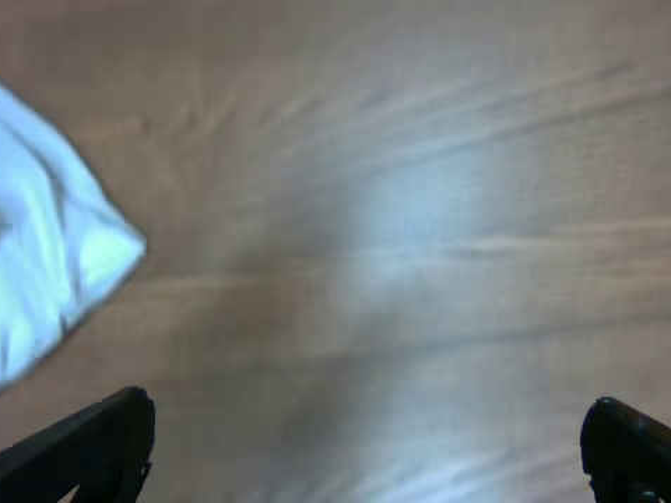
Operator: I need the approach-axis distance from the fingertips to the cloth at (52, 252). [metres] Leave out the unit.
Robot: 0.184
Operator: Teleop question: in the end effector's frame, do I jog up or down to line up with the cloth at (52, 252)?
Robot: down
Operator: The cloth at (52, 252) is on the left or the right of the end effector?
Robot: left
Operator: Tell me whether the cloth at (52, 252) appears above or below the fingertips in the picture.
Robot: above
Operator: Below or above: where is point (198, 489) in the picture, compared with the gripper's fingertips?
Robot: below
